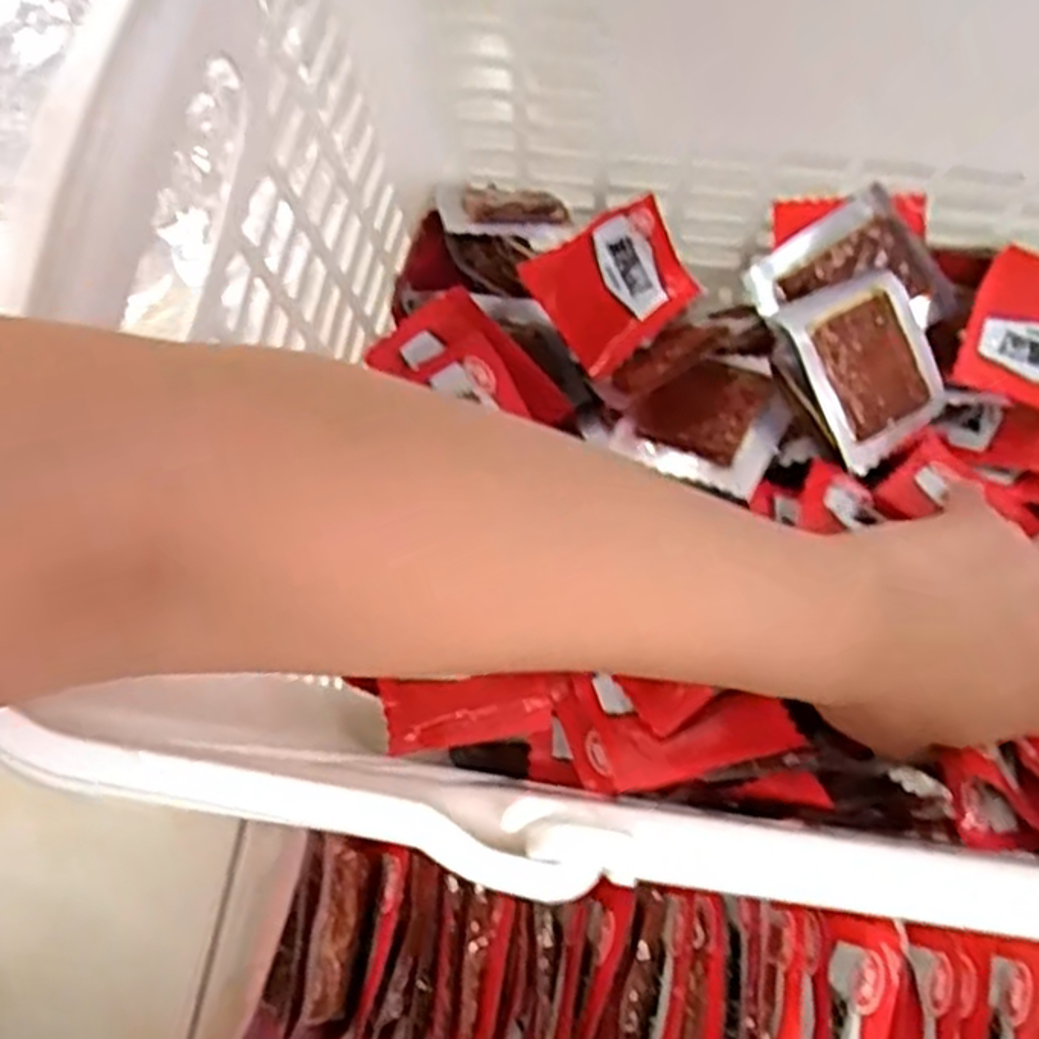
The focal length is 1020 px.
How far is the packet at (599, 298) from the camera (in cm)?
41.3
